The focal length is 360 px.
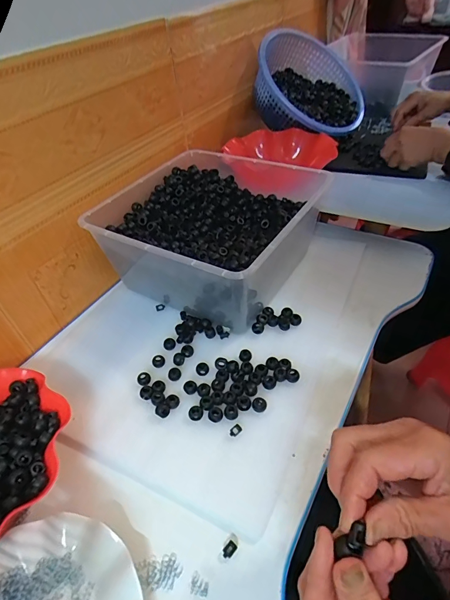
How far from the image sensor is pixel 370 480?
9.08 inches

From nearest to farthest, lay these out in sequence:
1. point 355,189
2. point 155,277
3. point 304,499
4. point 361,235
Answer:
1. point 304,499
2. point 155,277
3. point 361,235
4. point 355,189

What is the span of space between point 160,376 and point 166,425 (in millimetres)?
73

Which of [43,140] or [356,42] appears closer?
[43,140]

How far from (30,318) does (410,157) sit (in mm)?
750

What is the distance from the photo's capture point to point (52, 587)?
0.331 m

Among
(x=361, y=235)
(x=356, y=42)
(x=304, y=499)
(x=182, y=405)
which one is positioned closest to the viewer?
(x=304, y=499)

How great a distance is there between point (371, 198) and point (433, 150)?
0.462 ft

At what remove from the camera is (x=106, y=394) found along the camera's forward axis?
0.474 meters

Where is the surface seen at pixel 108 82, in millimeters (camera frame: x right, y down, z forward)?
(-172, -320, 526)

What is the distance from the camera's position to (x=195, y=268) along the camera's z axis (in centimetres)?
44.0

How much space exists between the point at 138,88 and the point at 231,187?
0.223 m

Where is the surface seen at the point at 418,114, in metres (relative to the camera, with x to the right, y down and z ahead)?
(0.419, -0.401, 0.774)

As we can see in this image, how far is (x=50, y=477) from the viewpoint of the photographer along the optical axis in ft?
1.179

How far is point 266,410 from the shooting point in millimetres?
435

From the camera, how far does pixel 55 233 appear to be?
20.67 inches

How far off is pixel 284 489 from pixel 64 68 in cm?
57.7

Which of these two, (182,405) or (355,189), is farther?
(355,189)

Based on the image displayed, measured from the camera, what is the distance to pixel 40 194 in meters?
0.485

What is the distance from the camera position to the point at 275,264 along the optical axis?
62.7cm

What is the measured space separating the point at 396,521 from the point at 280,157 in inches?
29.38

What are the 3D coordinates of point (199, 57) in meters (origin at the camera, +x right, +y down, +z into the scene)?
(-0.048, -0.454, 0.668)
